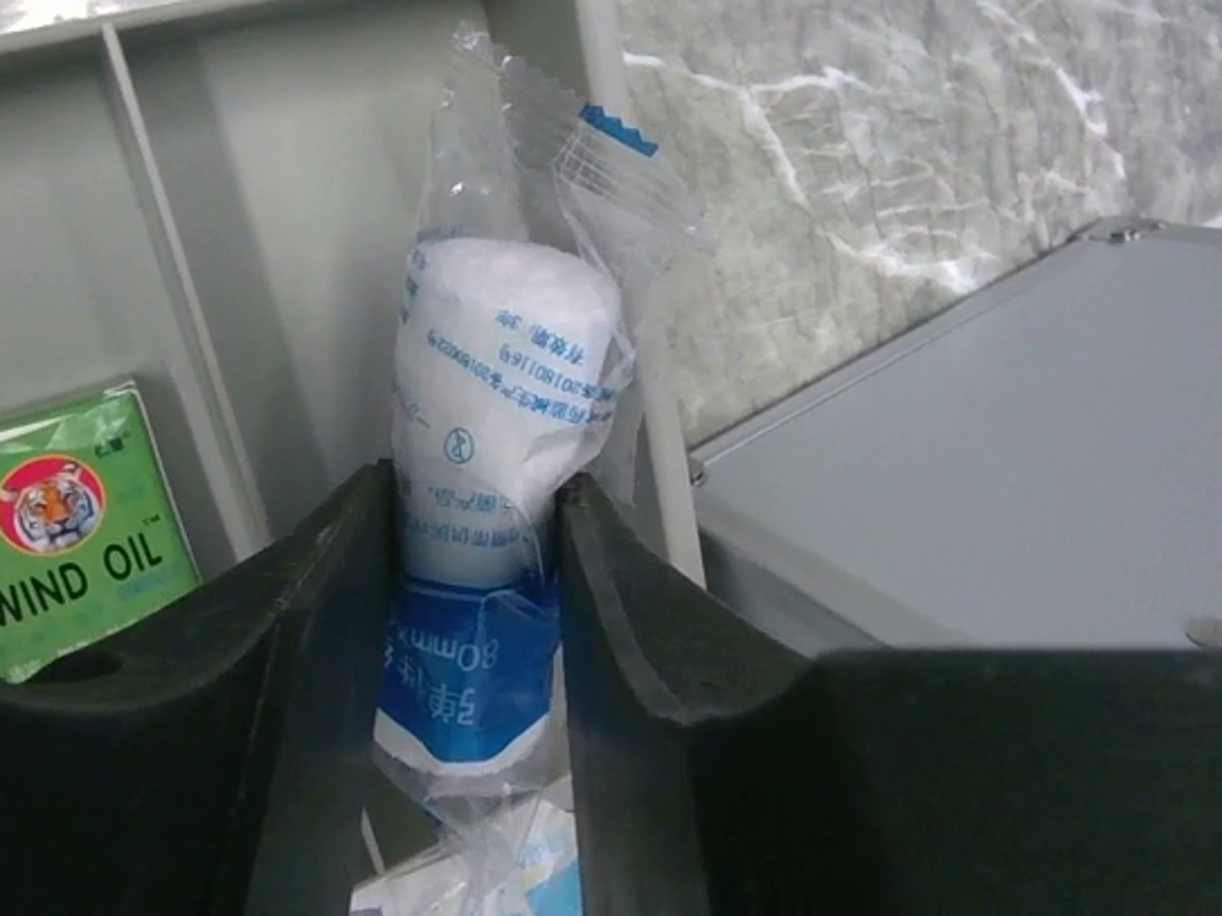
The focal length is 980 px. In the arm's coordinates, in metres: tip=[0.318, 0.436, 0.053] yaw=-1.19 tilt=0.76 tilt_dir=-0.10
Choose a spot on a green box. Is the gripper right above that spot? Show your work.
Green box: pixel (32, 487)
Going straight down, the gripper lands at: (473, 493)
Error right in the picture: about -0.062 m
Error up in the picture: about 0.004 m
Picture right, in the arm's axes = (cos(yaw), sin(yaw)) = (cos(-1.19), sin(-1.19)) = (0.372, -0.928)
Picture up, in the arm's axes = (-sin(yaw), cos(yaw)) = (0.928, 0.372)
Move = error right * picture right + error up * picture up = -0.062 * (0.372, -0.928) + 0.004 * (0.928, 0.372) = (-0.019, 0.059) m
Target = tip + move = (0.318, 0.436) + (-0.019, 0.059) = (0.299, 0.495) m
Length of the move = sqrt((-0.019)^2 + 0.059^2) = 0.062 m
Lined up (within 0.02 m)? 0.062 >= 0.02, so no
